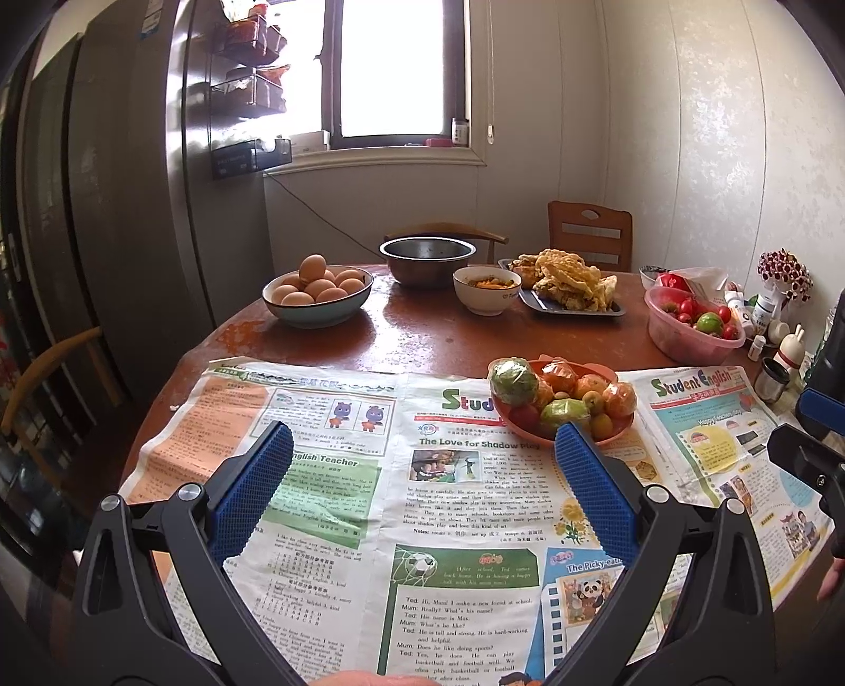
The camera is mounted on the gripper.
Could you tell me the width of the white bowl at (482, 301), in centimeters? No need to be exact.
About 10 cm across.
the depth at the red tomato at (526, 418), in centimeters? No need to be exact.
29 cm from the camera.
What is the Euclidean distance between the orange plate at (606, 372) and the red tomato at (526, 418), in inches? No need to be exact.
Just about 5 in.
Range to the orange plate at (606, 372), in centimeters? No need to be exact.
The depth is 34 cm.
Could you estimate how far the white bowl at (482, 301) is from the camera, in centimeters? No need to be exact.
50 cm.
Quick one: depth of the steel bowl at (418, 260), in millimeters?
Depth: 565 mm.
